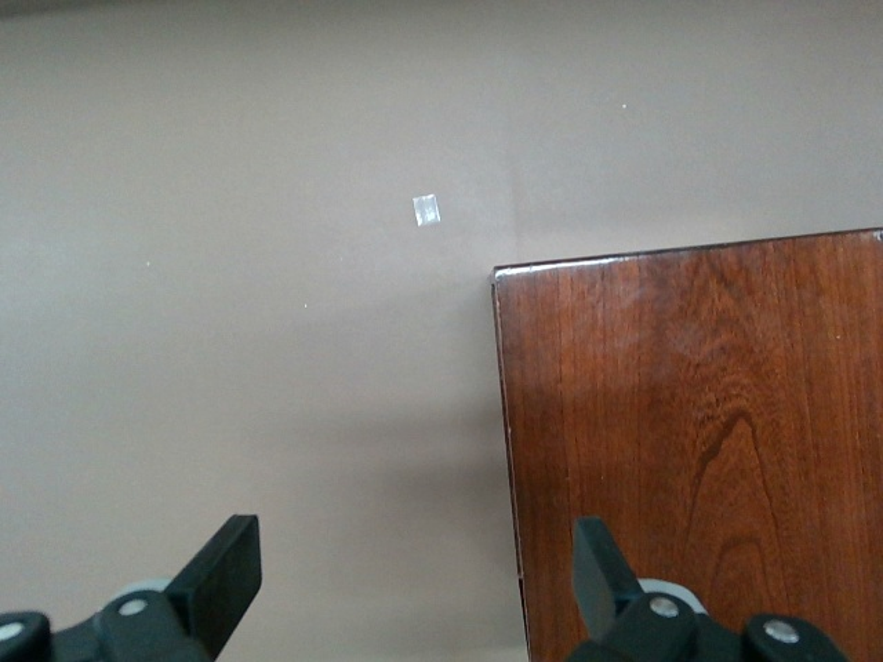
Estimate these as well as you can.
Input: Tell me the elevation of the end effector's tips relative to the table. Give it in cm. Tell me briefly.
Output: The tips are 20.5 centimetres up.
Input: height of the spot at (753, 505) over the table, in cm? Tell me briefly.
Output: Its height is 0.0 centimetres.
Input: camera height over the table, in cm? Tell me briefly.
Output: It's 36.2 centimetres up.
